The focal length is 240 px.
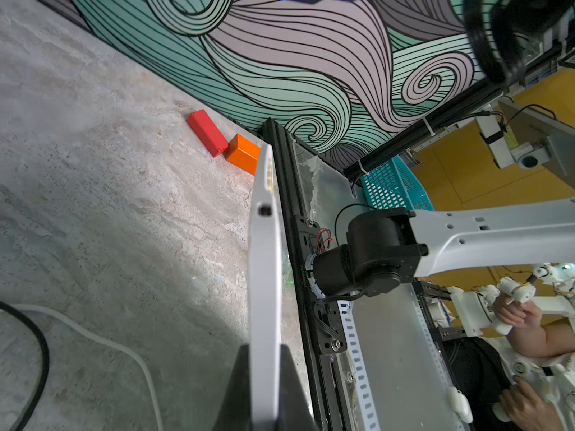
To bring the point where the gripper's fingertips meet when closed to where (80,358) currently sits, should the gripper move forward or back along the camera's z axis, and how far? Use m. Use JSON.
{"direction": "forward", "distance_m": 0.057}

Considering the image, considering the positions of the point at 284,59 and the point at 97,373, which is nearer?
the point at 97,373

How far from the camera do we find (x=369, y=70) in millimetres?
459

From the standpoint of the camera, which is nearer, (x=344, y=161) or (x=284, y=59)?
(x=284, y=59)

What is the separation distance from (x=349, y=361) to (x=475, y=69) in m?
0.549

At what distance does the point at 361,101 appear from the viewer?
51.3cm

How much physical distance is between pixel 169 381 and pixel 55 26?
35.1 cm

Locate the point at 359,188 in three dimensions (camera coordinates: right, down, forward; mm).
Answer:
(203, -72, 725)

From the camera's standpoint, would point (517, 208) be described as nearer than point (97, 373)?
No

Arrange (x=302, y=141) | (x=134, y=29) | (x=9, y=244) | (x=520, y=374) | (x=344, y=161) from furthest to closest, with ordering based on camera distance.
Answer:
(x=520, y=374)
(x=344, y=161)
(x=302, y=141)
(x=134, y=29)
(x=9, y=244)

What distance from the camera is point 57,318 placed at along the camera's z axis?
0.484 ft

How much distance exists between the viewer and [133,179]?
0.758 feet

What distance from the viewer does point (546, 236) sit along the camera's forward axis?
0.892 ft

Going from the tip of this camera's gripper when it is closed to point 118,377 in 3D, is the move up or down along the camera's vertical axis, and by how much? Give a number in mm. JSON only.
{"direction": "down", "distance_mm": 59}

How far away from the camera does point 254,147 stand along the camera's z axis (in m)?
0.361

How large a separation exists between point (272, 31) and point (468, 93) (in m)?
0.423

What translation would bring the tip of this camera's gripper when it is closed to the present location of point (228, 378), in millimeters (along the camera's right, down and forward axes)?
(-45, 90, 124)

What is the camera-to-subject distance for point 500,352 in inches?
33.35

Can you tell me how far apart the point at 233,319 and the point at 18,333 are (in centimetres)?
16.5

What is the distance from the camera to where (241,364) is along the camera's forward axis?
80 mm

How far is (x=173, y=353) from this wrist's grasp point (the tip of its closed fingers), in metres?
0.141

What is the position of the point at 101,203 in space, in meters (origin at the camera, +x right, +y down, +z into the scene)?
(-0.166, -0.010, 0.198)

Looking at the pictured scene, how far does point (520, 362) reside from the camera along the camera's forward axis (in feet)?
2.587

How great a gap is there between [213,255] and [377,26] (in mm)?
411

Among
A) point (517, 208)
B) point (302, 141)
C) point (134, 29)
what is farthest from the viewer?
point (302, 141)

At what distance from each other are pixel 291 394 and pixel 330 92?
0.496m

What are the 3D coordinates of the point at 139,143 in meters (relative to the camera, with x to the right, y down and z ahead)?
(-0.165, -0.074, 0.252)
